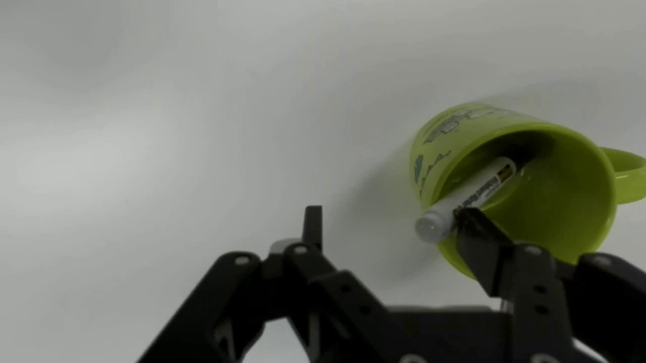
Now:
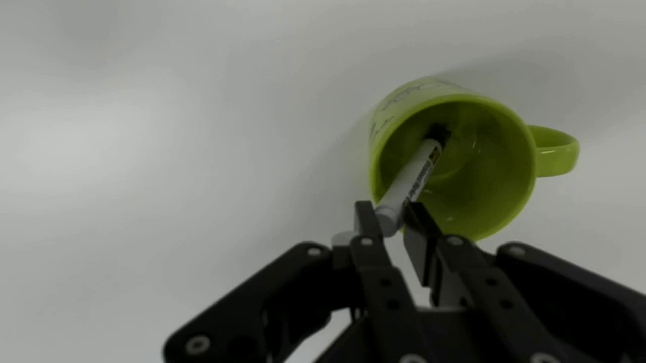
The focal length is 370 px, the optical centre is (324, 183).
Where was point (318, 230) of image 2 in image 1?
hidden
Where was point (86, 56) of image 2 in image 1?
[77, 85]
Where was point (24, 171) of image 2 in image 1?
[10, 204]
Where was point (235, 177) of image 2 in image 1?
[231, 208]
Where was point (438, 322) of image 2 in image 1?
on the gripper
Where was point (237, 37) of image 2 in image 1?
[234, 65]
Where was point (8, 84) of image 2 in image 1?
out of view
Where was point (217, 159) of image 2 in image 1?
[212, 190]
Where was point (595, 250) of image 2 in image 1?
hidden
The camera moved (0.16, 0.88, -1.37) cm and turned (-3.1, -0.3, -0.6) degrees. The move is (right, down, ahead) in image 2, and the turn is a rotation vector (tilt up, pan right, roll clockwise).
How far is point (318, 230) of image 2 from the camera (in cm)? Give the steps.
Same point in image 1: hidden, so can't triangulate
Estimated depth ≈ 33.1 cm
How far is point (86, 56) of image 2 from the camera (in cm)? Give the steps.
Same point in image 1: (77, 85)
Lens distortion: small
Corrected for the turn = (77, 85) rotated by (3.1, 0.3, 0.6) degrees = (77, 61)
Parallax in x = 77 - 86 = -9 px, too small to triangulate
Estimated depth ≈ 29.1 cm
